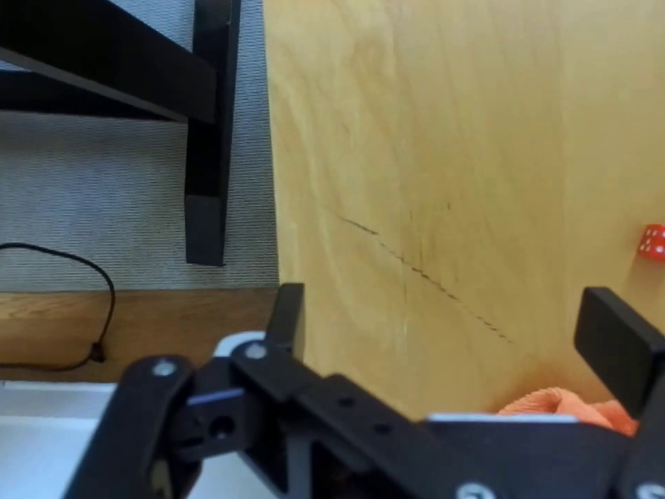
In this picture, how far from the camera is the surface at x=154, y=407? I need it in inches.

about 3.8 in

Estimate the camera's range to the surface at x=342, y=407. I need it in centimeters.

about 8.9 cm

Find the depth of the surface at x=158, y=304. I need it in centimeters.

about 114.5 cm

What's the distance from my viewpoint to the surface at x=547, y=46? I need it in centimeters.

about 23.8 cm

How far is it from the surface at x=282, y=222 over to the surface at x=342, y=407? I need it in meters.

about 0.188 m

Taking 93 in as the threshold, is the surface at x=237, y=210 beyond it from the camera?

no

